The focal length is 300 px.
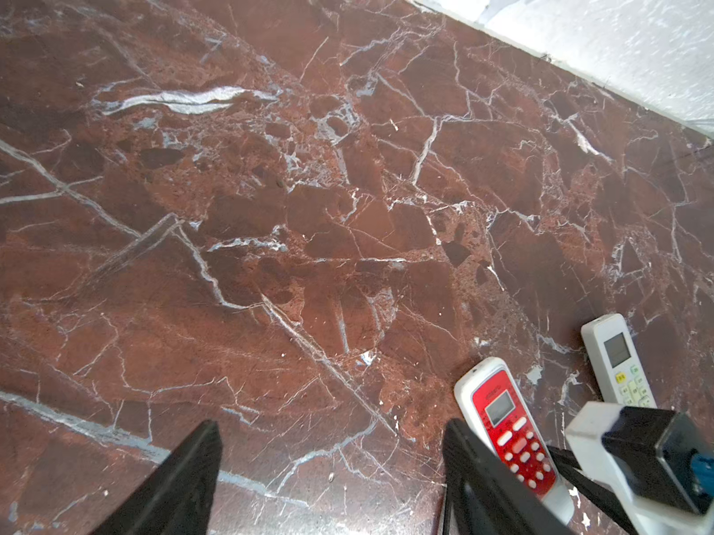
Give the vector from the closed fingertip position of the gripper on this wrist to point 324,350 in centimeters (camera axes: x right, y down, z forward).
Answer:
(-1.6, 0.7, 12.8)

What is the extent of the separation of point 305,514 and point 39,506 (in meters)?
0.146

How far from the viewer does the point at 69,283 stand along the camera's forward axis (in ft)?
0.546

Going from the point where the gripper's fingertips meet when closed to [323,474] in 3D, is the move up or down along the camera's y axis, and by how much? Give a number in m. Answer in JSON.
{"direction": "down", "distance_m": 0.082}

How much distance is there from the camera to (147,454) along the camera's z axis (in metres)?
0.167

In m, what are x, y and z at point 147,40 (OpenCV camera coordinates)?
(-0.159, -0.161, 0.213)

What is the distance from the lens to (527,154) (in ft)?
1.192

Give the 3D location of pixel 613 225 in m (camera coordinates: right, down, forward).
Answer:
(0.315, -0.049, 0.401)

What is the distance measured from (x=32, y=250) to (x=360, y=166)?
0.767ft

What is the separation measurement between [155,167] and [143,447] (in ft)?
0.552

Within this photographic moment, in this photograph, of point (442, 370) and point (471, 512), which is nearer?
point (471, 512)

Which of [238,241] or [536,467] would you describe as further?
[536,467]

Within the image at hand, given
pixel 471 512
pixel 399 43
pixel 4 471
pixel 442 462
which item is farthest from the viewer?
pixel 399 43

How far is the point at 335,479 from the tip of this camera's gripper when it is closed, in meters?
0.143

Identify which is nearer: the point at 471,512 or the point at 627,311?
the point at 471,512

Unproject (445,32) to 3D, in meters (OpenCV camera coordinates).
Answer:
(0.098, -0.250, 0.349)

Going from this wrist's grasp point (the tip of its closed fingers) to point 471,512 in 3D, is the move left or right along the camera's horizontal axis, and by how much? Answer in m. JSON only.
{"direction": "right", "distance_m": 0.039}

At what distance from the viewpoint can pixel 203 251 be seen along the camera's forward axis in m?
0.201

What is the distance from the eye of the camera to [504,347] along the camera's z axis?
29.1cm

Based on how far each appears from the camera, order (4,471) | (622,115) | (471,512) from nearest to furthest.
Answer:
(471,512), (4,471), (622,115)

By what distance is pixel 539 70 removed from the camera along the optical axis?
407mm

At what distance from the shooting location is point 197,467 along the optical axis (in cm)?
7.6

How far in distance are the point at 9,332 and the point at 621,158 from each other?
647mm

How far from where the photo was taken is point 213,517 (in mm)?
174

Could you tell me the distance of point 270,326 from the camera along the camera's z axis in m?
0.209

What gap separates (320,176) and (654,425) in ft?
0.820

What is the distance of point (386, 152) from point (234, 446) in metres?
0.251
